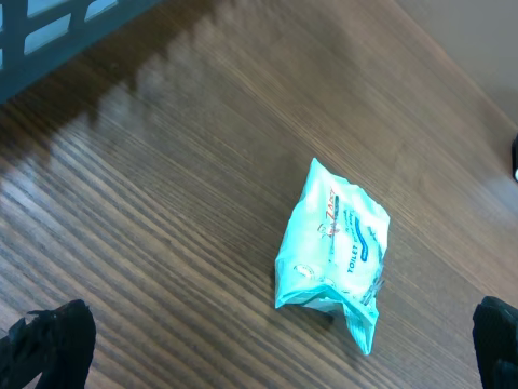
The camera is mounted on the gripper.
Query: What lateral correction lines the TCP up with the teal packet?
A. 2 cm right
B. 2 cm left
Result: A. 2 cm right
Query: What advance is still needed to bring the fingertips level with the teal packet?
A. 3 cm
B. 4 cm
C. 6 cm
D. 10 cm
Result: D. 10 cm
